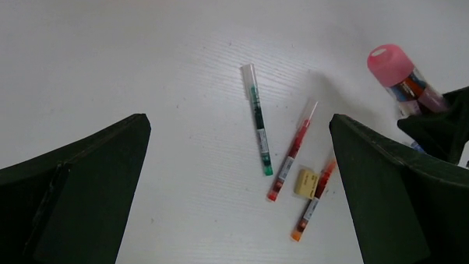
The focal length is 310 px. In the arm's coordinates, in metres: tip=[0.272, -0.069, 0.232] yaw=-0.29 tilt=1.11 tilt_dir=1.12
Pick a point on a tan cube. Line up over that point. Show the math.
Tan cube: at (307, 182)
Spot straight below the gripper: (187, 135)
Gap right in the picture ≈ 0.150 m
Gap up in the picture ≈ -0.058 m
Picture right, in the arm's axes = (cos(yaw), sin(yaw)) = (cos(-0.29), sin(-0.29)) = (0.958, -0.286)
Picture up, in the arm's axes = (-sin(yaw), cos(yaw)) = (0.286, 0.958)
Move = gap right · picture right + gap up · picture up = 0.150 · (0.958, -0.286) + (-0.058) · (0.286, 0.958) = (0.127, -0.098) m
Goal = tip + move = (0.272, -0.069) + (0.127, -0.098) = (0.399, -0.167) m
Length of the move = √(0.127² + (-0.098)²) = 0.160 m
Lined up before moving (within 0.02 m)? 0.160 ≥ 0.02, so no
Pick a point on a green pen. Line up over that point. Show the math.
Green pen: at (259, 119)
Spot straight below the gripper: (187, 135)
Gap right in the picture ≈ 0.087 m
Gap up in the picture ≈ 0.021 m
Picture right, in the arm's axes = (cos(yaw), sin(yaw)) = (cos(-0.29), sin(-0.29)) = (0.958, -0.286)
Picture up, in the arm's axes = (-sin(yaw), cos(yaw)) = (0.286, 0.958)
Move = gap right · picture right + gap up · picture up = 0.087 · (0.958, -0.286) + 0.021 · (0.286, 0.958) = (0.089, -0.005) m
Goal = tip + move = (0.272, -0.069) + (0.089, -0.005) = (0.361, -0.074) m
Length of the move = √(0.089² + (-0.005)²) = 0.089 m
Lined up before moving (within 0.02 m)? 0.089 ≥ 0.02, so no
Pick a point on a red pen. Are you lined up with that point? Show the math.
Red pen: at (293, 151)
Spot straight below the gripper: (187, 135)
Gap right in the picture ≈ 0.133 m
Gap up in the picture ≈ -0.019 m
Picture right, in the arm's axes = (cos(yaw), sin(yaw)) = (cos(-0.29), sin(-0.29)) = (0.958, -0.286)
Picture up, in the arm's axes = (-sin(yaw), cos(yaw)) = (0.286, 0.958)
Move = gap right · picture right + gap up · picture up = 0.133 · (0.958, -0.286) + (-0.019) · (0.286, 0.958) = (0.122, -0.056) m
Goal = tip + move = (0.272, -0.069) + (0.122, -0.056) = (0.394, -0.125) m
Length of the move = √(0.122² + (-0.056)²) = 0.134 m
Lined up (within 0.02 m)? 0.134 ≥ 0.02, so no
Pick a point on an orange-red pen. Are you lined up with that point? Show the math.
Orange-red pen: at (310, 210)
Spot straight below the gripper: (187, 135)
Gap right in the picture ≈ 0.157 m
Gap up in the picture ≈ -0.093 m
Picture right, in the arm's axes = (cos(yaw), sin(yaw)) = (cos(-0.29), sin(-0.29)) = (0.958, -0.286)
Picture up, in the arm's axes = (-sin(yaw), cos(yaw)) = (0.286, 0.958)
Move = gap right · picture right + gap up · picture up = 0.157 · (0.958, -0.286) + (-0.093) · (0.286, 0.958) = (0.124, -0.134) m
Goal = tip + move = (0.272, -0.069) + (0.124, -0.134) = (0.396, -0.203) m
Length of the move = √(0.124² + (-0.134)²) = 0.183 m
Lined up (within 0.02 m)? 0.183 ≥ 0.02, so no
